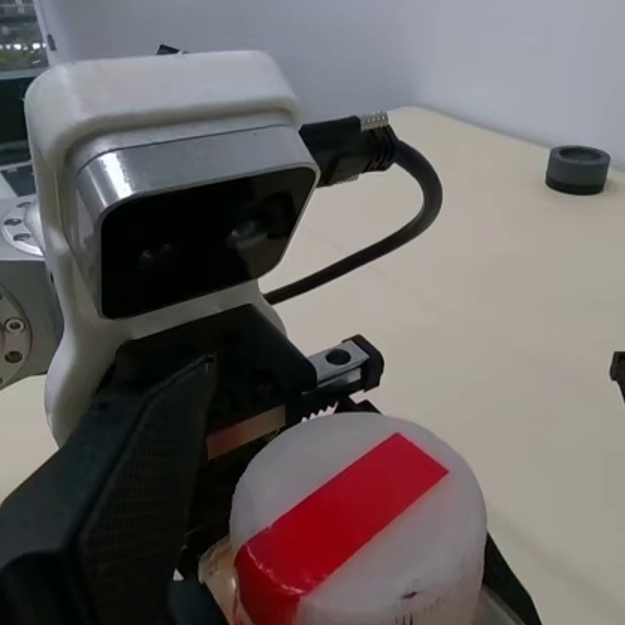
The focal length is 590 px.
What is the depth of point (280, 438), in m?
0.114
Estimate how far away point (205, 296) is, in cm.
13.8
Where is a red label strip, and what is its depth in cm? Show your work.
Position in the image: (292, 555)
Edges: (249, 617), (407, 438)
Apparent size = sqrt((407 - 249)**2 + (617 - 438)**2) = 239 px
Actual size ~ 3.9 cm
Distance from the camera = focal length * actual size / apparent size = 590 * 3.9 / 239 = 9.6 cm
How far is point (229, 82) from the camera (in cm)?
10.5
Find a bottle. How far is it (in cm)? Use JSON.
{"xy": [344, 570], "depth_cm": 8.6}
